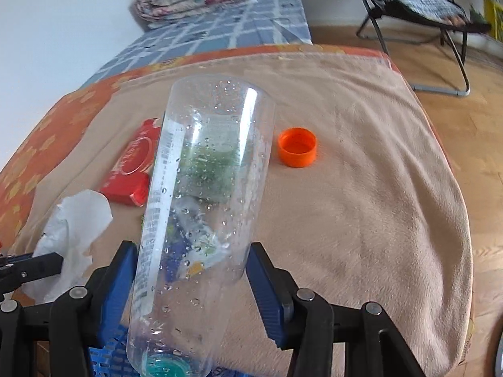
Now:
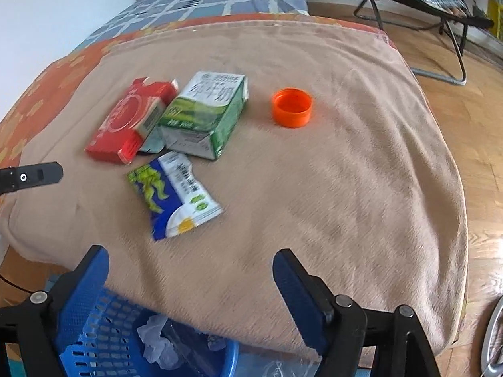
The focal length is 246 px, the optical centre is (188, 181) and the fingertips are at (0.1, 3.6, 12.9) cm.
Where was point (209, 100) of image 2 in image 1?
[217, 144]
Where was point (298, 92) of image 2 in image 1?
[303, 131]
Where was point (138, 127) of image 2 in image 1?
[150, 171]
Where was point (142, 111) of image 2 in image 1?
[152, 154]
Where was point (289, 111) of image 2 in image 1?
[294, 153]
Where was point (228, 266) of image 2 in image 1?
[236, 307]
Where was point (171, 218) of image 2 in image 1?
[182, 262]
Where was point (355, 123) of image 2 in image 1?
[359, 158]
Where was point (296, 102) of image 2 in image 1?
[301, 142]
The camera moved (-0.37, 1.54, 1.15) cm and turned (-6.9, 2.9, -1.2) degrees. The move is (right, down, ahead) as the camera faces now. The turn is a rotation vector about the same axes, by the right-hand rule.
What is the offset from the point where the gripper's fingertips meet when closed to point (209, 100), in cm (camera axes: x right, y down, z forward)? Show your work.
In image 1: (217, 144)
Lens distortion: too large to triangulate
Depth ≈ 25.3 cm
Right of the camera ≈ 2.2 cm
Down from the camera ≈ -8.7 cm
From the fingertips = (right, down, depth) − fingertips = (2.2, -8.7, 25.3) − (0.1, 3.6, 12.9) = (2.1, -12.3, 12.4) cm
Would closing now pinch that exact spot? no
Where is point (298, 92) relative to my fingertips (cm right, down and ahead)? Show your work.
In image 1: (303, 131)
Lens distortion: too large to triangulate
Depth ≈ 25.5 cm
Right of the camera ≈ 12.9 cm
Down from the camera ≈ -10.5 cm
From the fingertips = (right, down, depth) − fingertips = (12.9, -10.5, 25.5) − (0.1, 3.6, 12.9) = (12.8, -14.1, 12.6) cm
Would closing now pinch that exact spot? no
